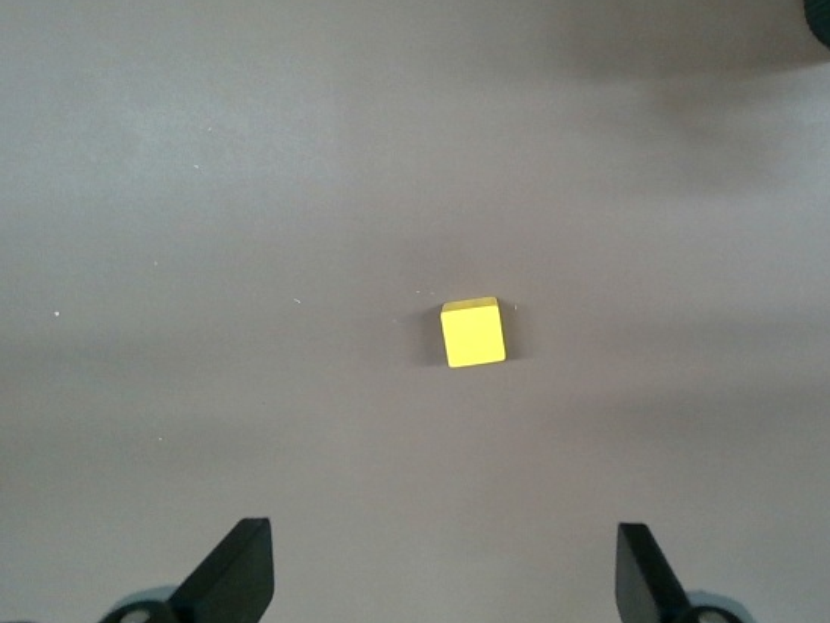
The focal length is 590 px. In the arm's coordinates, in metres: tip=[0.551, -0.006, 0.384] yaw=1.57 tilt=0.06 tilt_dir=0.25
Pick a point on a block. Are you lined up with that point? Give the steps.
Block: at (471, 334)
Where the gripper would land: (466, 326)
Offset right in the picture: about 0.005 m
Offset up in the picture: about -0.007 m
Picture right, in the arm's axes = (cos(yaw), sin(yaw)) = (cos(1.57), sin(1.57)) = (0.001, 1.000)
Picture up, in the arm's axes = (-sin(yaw), cos(yaw)) = (-1.000, 0.001)
Move = offset right * picture right + offset up * picture up = 0.005 * (0.001, 1.000) + (-0.007) * (-1.000, 0.001) = (0.007, 0.005) m
Target = tip + move = (0.551, -0.006) + (0.007, 0.005) = (0.558, -0.001) m
Distance to move = sqrt(0.007^2 + 0.005^2) = 0.009 m
Lined up (within 0.02 m)? 0.009 < 0.02, so yes
